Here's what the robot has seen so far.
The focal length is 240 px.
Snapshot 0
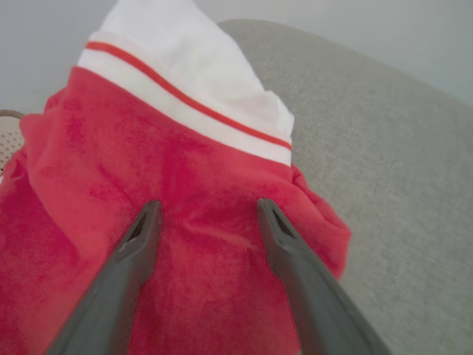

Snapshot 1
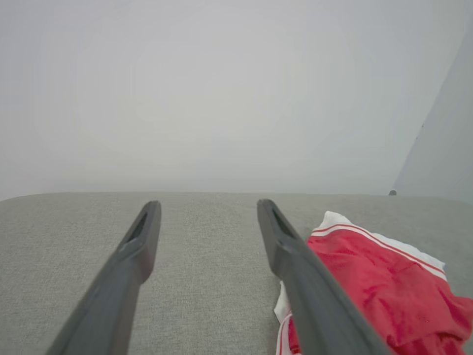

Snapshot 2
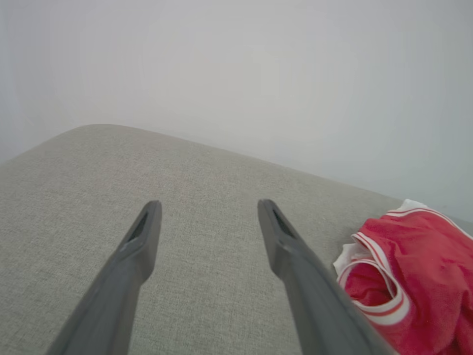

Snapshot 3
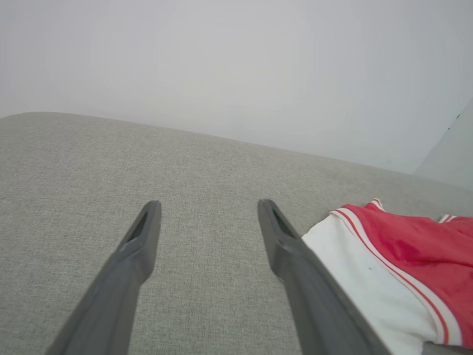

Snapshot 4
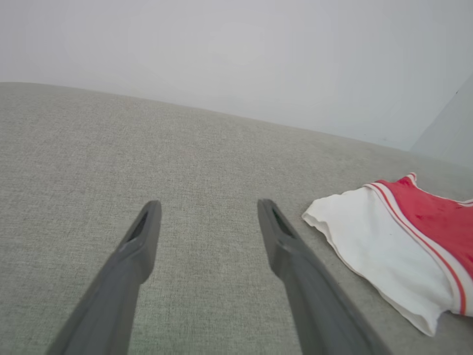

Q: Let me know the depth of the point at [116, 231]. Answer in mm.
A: 181 mm
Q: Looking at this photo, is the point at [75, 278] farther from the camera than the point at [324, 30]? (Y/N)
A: N
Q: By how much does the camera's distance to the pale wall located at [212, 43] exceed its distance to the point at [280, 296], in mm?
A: 298 mm
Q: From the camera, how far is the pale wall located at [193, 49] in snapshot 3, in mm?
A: 493 mm
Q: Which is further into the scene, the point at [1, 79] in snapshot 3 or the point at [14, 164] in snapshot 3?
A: The point at [1, 79] in snapshot 3
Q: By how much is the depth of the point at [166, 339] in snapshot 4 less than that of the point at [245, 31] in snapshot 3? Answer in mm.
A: 346 mm
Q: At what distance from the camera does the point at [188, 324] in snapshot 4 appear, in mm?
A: 154 mm
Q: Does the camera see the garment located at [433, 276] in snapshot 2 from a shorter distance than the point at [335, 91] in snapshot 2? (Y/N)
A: Y
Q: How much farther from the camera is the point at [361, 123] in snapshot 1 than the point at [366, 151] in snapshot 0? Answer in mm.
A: 472 mm
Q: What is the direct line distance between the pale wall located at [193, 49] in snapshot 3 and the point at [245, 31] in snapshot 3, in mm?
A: 114 mm
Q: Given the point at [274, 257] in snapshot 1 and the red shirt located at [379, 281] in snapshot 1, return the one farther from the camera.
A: The red shirt located at [379, 281] in snapshot 1
